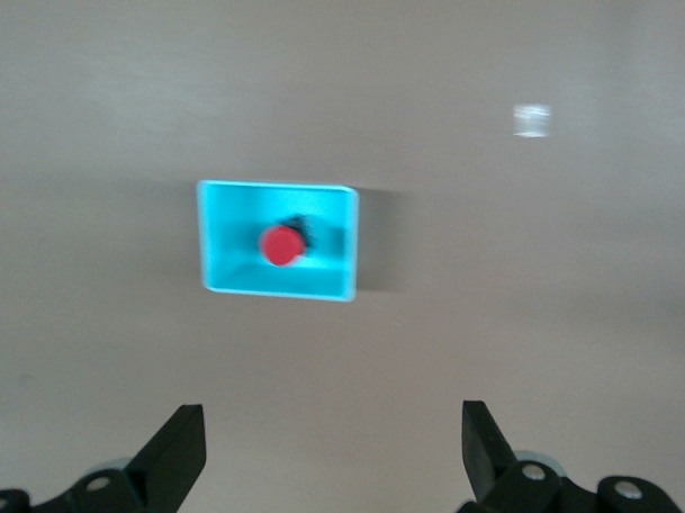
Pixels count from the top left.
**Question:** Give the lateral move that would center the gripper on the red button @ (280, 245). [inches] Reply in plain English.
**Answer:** To line the gripper up with the red button @ (280, 245), it needs to move 2.6 inches to the left.

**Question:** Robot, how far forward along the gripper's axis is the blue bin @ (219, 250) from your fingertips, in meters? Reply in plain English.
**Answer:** The along-axis distance from the fingertips to the blue bin @ (219, 250) works out to 0.281 meters.

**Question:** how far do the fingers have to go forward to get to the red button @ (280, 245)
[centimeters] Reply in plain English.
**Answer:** The gripper's remaining advance to be level with the red button @ (280, 245) is 24.1 centimeters.

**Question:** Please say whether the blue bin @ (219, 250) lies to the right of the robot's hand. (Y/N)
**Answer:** N

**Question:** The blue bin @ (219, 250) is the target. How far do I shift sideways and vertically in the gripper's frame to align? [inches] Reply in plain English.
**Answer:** The sideways and vertical offset from the gripper's axis to the blue bin @ (219, 250) is 5.3 inches to the left and 1.4 inches up.

